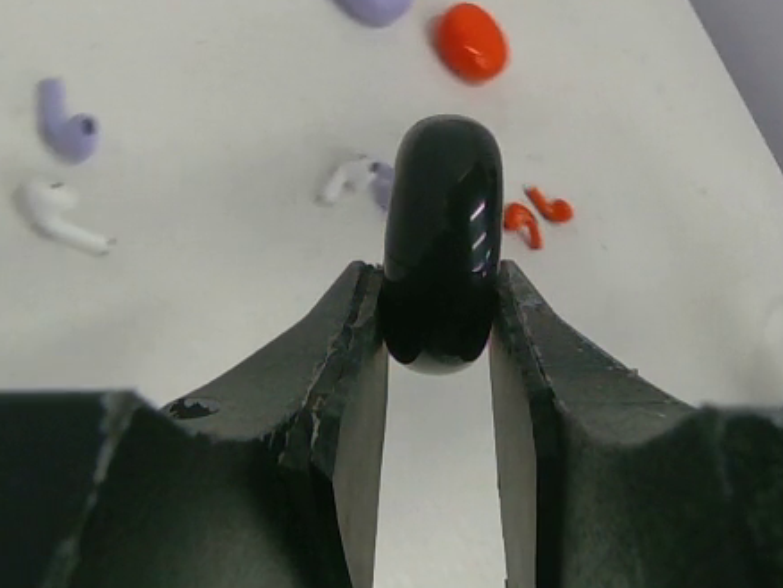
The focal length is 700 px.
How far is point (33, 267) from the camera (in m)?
0.220
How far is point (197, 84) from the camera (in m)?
0.289
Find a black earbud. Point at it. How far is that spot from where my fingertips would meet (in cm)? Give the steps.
Where the fingertips would meet: at (439, 276), depth ≈ 14.9 cm
Black earbud: at (444, 224), depth ≈ 12.1 cm
Ahead = object depth − fingertip depth = 12.1 − 14.9 = -2.8 cm
Right of the fingertips ≈ 0.1 cm
Down from the fingertips ≈ -1.2 cm
Straight-line distance = √(ahead² + right² + down²) = √((-2.8)² + 0.1² + (-1.2)²) = 3.0 cm
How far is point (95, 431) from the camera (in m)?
0.033
